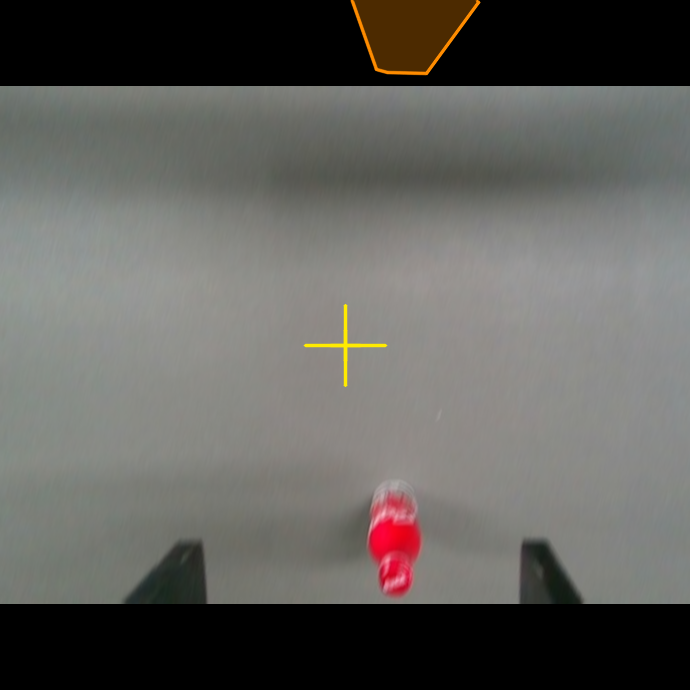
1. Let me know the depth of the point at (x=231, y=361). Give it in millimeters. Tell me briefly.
Looks like 632 mm.
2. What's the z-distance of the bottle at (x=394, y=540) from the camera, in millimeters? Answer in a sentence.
It's 534 mm away.
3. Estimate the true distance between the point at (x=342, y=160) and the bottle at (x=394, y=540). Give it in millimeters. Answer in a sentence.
The distance is about 404 mm.
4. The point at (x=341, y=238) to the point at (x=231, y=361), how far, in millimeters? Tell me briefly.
~184 mm
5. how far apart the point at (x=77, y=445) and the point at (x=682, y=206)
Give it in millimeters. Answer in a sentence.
That's roughly 723 mm.
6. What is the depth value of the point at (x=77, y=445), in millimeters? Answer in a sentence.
I'd say 652 mm.
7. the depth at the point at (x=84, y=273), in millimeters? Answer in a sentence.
I'd estimate 640 mm.
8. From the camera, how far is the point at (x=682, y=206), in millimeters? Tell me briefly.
Approximately 582 mm.
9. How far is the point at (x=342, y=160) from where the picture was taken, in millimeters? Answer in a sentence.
It's about 611 mm away.
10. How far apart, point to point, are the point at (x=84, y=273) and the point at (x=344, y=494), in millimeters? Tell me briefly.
Just about 378 mm.
